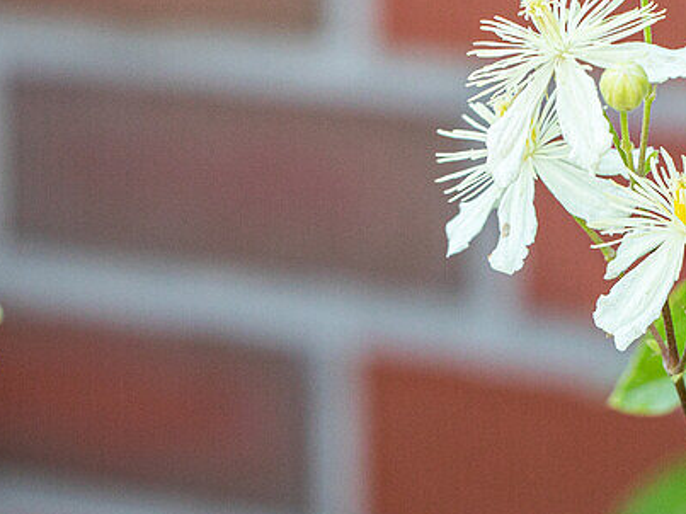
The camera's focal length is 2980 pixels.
How wide is the flower petal at (640,295), for grasping purposes?
about 1.0 cm

What's the distance to the white flower cluster at (603,157) from the camera position?
about 55.8 cm

